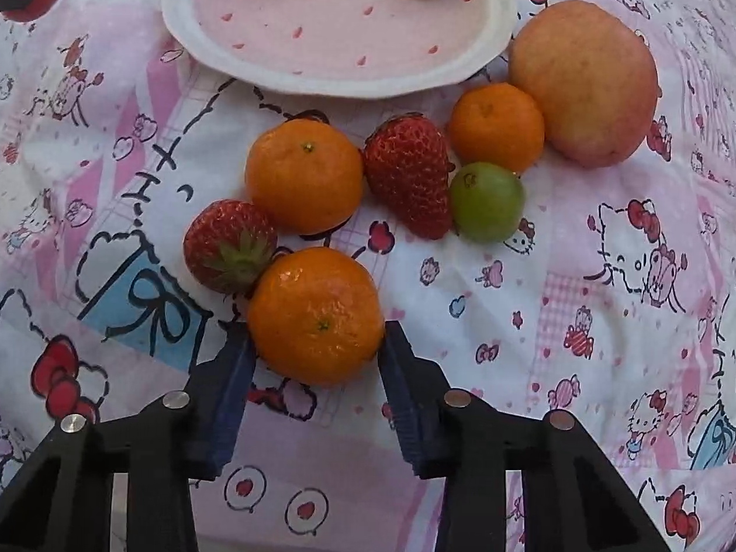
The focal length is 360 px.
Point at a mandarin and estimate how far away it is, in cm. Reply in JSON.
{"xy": [316, 317], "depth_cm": 10.0}
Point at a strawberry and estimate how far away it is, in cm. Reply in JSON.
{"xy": [407, 153], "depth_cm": 12.4}
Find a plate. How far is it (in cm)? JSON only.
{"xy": [338, 27], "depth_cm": 17.2}
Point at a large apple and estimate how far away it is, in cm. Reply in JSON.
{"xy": [588, 71], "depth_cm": 10.1}
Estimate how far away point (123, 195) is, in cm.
13.9
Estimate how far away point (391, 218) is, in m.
0.14
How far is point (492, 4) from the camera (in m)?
0.15
